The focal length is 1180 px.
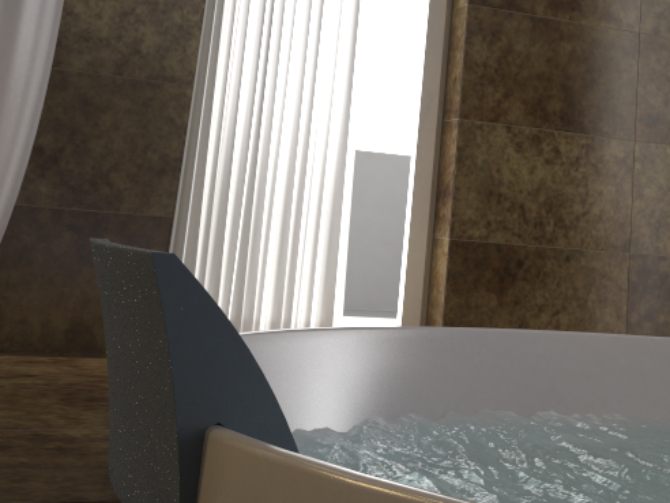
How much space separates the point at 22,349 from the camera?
126 inches

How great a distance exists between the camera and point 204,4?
331 cm

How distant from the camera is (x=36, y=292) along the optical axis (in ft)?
10.5

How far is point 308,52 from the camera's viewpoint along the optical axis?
3407 millimetres

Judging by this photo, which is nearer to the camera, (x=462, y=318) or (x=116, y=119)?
(x=116, y=119)

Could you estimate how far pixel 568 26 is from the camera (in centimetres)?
369

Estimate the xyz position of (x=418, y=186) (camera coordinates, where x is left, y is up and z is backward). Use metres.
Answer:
(-0.25, 0.20, -3.65)

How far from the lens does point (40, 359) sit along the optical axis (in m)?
2.01

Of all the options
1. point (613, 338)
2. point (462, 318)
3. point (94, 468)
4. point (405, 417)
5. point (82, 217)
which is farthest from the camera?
point (462, 318)

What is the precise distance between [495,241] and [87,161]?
1.22 metres

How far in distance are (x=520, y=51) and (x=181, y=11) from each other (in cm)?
107

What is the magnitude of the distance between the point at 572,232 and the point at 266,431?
2.88 m

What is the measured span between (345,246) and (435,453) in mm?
1846

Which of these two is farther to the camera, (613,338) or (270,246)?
(270,246)

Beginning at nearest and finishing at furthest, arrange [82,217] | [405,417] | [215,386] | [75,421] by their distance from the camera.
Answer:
[215,386], [75,421], [405,417], [82,217]

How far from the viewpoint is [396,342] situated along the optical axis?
2.00 metres

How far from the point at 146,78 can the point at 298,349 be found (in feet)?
5.39

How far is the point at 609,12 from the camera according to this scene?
147 inches

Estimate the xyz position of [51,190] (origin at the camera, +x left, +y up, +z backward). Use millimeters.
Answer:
(733, 169, -3208)

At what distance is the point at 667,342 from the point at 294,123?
57.1 inches

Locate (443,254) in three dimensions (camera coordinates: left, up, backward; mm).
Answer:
(-324, -7, -3614)

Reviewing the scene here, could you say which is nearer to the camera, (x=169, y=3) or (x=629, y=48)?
(x=169, y=3)

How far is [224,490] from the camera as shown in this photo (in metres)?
0.90
